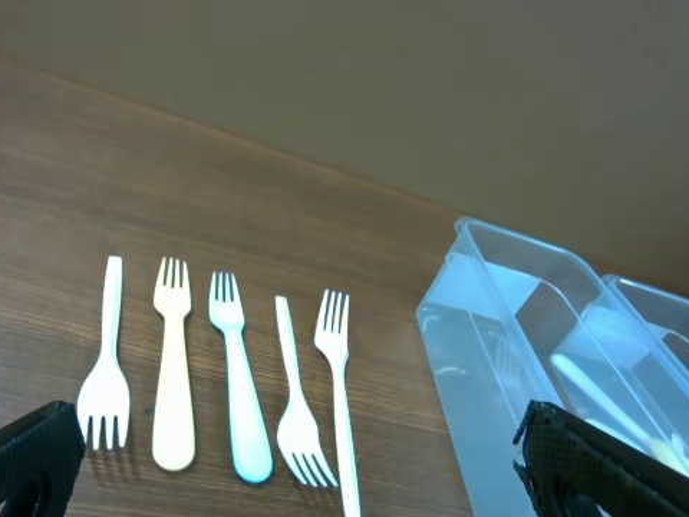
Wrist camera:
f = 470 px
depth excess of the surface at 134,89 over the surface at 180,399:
26.9 cm
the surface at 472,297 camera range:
35.1 cm
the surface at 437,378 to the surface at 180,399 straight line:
20.2 cm
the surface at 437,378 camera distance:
37.5 cm
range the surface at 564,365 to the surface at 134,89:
55.1 cm
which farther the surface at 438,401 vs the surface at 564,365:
the surface at 564,365
